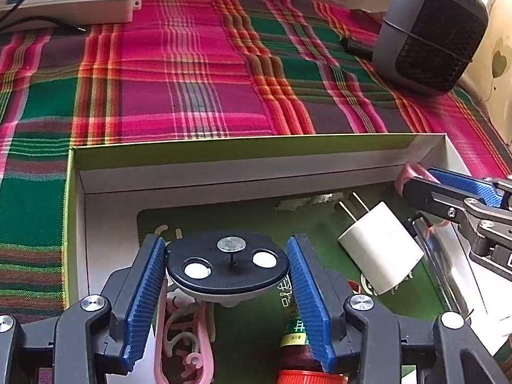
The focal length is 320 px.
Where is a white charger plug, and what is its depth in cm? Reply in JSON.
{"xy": [380, 256], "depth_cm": 13.9}
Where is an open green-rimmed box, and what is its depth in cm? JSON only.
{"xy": [251, 147], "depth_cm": 15.1}
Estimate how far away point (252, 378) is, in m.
0.11
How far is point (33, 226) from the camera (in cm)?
13.0
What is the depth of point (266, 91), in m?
0.23
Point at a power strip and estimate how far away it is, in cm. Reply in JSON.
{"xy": [49, 9], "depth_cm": 22.3}
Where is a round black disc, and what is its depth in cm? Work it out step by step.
Location: (228, 266)
Opposite edges: (166, 266), (288, 266)
Size in pixels = 288 - 166 = 122 px
Actual size ≈ 4.4 cm
Distance = focal length · actual size / size in pixels = 320 · 4.4 / 122 = 11.5 cm
